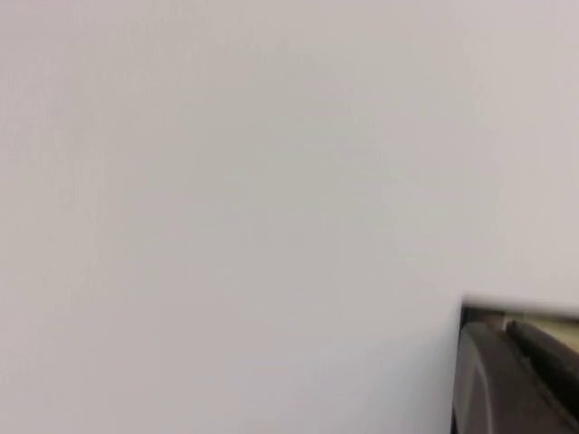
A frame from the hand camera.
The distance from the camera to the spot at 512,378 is 8.9 centimeters.
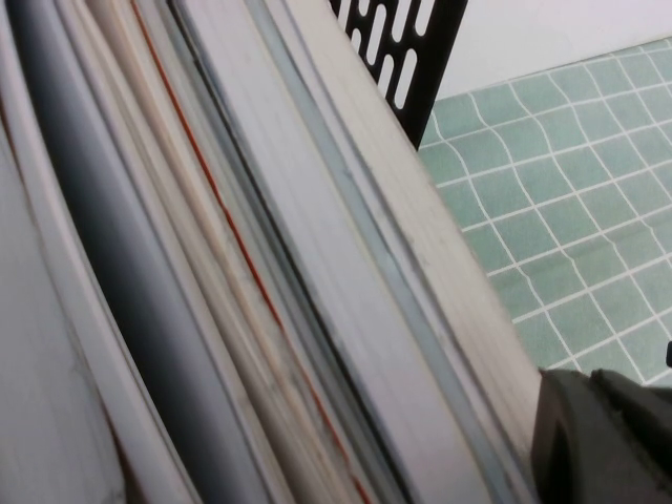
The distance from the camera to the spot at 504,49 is 59.0 centimeters.
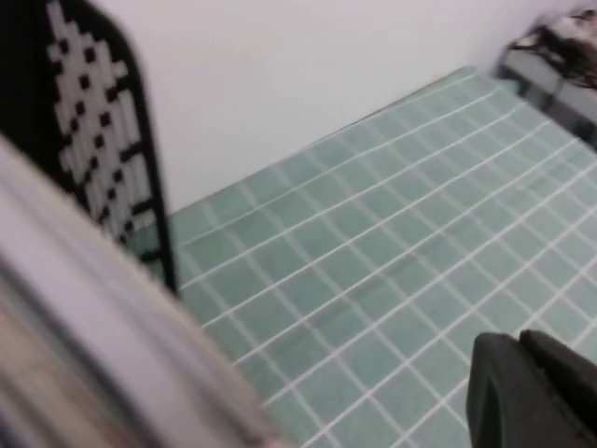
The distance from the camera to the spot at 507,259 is 64.4 centimeters.
